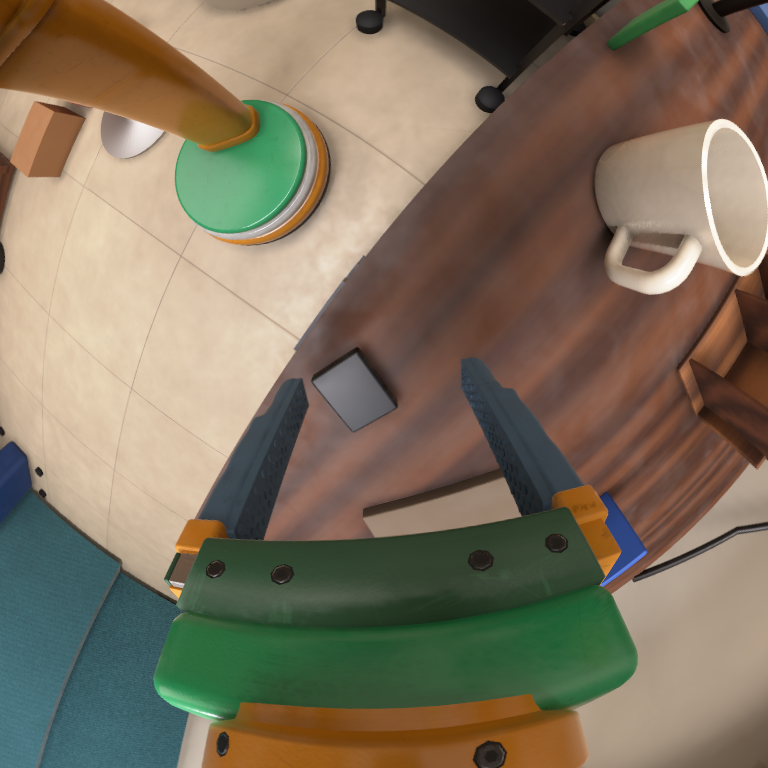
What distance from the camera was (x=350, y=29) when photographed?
563 mm

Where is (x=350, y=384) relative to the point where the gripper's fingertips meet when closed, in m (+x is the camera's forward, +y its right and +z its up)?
(0.024, -0.019, -0.001)

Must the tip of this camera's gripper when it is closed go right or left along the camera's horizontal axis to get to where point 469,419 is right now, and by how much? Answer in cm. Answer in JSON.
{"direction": "right", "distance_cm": 5.8}

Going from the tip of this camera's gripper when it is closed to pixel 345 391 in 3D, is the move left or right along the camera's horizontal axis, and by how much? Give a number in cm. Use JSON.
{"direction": "left", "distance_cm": 2.2}

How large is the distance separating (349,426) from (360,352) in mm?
49

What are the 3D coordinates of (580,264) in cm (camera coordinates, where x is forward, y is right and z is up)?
(17.0, 12.2, 7.4)

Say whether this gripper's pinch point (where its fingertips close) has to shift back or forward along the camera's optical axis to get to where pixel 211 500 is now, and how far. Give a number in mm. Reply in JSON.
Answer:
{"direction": "back", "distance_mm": 82}

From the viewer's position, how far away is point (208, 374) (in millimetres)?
1042

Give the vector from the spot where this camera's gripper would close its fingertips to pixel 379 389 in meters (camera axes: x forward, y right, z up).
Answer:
(0.026, -0.002, -0.004)

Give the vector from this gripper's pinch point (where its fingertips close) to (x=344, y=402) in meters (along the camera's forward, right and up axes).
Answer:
(0.029, -0.023, -0.012)

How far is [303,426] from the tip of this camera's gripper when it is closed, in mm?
78

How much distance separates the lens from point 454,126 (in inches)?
28.40

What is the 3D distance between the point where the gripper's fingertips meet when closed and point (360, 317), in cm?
4.3

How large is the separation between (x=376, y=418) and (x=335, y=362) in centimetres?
4.3

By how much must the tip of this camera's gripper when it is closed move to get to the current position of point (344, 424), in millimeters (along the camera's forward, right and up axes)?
(48, -26, -28)

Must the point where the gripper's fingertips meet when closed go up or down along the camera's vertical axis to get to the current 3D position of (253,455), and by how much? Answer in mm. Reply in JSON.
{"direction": "down", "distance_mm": 26}

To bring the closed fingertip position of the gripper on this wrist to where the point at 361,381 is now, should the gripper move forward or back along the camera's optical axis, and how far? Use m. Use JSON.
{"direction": "forward", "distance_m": 0.024}

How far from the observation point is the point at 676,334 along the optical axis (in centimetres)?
18.9

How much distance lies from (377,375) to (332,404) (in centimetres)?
3.3

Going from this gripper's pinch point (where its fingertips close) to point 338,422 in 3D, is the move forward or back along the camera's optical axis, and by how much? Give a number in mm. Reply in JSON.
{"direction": "forward", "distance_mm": 47}
